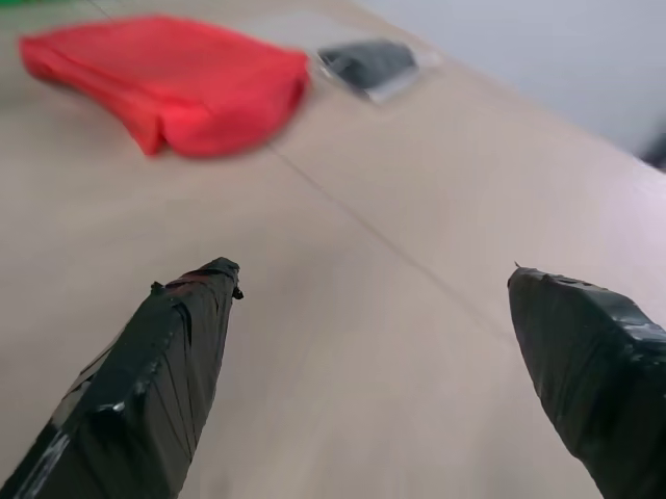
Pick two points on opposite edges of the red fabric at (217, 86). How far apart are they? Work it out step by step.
Actual size ≈ 21.7 cm
Edge pixels: (62, 82), (306, 89)
Size in the image = √((306 - 62)² + (89 - 82)²) = 244 px
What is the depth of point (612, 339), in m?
0.065
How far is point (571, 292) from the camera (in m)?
0.077
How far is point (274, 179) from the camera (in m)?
0.326
